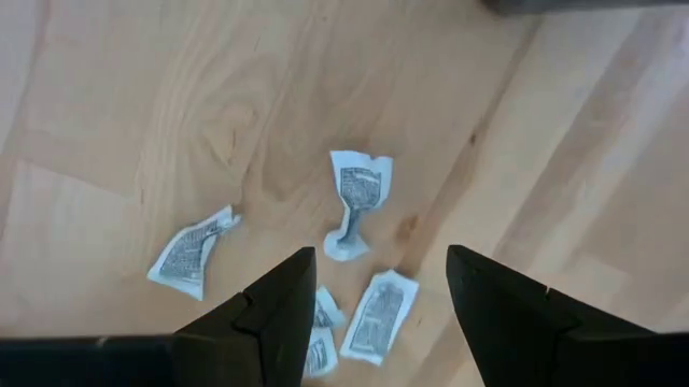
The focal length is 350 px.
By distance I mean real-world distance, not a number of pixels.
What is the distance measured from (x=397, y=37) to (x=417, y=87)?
0.023 metres

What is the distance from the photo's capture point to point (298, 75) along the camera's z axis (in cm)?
15.1

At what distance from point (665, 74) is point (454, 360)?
0.188 metres

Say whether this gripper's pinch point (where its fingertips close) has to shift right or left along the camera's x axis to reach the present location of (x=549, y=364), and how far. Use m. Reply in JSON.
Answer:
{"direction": "right", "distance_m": 0.025}

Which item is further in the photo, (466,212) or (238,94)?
(466,212)

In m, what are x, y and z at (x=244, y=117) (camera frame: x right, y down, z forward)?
(-0.045, -0.036, 0.154)

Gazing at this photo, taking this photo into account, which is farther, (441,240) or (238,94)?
(441,240)

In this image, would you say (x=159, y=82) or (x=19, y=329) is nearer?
(x=159, y=82)

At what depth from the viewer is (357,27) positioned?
146mm

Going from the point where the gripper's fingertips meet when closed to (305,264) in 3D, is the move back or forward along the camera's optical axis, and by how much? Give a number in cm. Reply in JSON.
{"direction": "back", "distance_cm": 1.9}

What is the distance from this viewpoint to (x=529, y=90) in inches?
6.39

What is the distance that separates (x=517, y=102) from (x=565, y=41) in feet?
0.108

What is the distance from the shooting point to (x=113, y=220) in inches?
6.52

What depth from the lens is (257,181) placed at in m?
0.164

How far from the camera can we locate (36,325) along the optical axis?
0.180 metres

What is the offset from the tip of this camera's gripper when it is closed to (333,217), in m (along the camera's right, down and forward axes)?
(-0.017, -0.009, 0.064)

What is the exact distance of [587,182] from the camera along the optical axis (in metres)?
0.182

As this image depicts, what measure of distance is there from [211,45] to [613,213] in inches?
8.65

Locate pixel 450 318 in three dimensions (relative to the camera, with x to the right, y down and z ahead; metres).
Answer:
(0.060, 0.071, 0.202)

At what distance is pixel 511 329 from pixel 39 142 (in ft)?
0.640

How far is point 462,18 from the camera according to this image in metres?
0.149

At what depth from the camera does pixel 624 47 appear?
0.524 ft

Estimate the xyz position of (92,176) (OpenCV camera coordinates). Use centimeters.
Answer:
(-11.7, -1.0, 15.8)

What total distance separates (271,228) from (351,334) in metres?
0.078

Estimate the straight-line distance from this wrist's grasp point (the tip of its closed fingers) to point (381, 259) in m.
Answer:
0.077
